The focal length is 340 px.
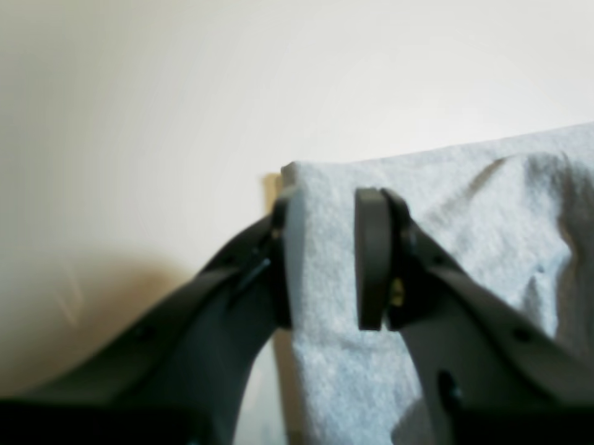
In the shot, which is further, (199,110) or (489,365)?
(199,110)

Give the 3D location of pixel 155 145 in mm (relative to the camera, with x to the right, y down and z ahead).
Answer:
(-95, -53, 243)

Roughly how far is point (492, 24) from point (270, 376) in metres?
0.303

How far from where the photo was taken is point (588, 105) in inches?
9.01

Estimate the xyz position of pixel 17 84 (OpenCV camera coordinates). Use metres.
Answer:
(-0.188, -0.094, 0.249)

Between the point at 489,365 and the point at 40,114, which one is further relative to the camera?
the point at 40,114

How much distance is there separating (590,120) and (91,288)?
372mm

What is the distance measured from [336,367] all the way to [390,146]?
15.0cm

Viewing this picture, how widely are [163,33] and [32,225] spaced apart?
0.159 meters

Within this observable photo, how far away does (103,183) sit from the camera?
0.242 meters

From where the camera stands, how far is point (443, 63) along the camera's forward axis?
242mm

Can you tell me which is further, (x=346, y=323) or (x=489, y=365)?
(x=346, y=323)

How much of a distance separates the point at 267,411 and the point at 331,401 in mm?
49

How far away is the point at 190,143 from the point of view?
0.798 ft

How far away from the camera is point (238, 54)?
0.825 feet

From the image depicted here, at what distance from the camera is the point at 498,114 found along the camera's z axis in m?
0.232

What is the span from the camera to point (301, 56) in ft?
0.819

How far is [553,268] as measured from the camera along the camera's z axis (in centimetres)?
19.1

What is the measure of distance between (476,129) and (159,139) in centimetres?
22.4

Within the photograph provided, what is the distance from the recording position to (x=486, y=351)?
5.7cm

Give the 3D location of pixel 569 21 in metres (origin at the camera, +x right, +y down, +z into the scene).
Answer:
(0.215, -0.159, 0.240)
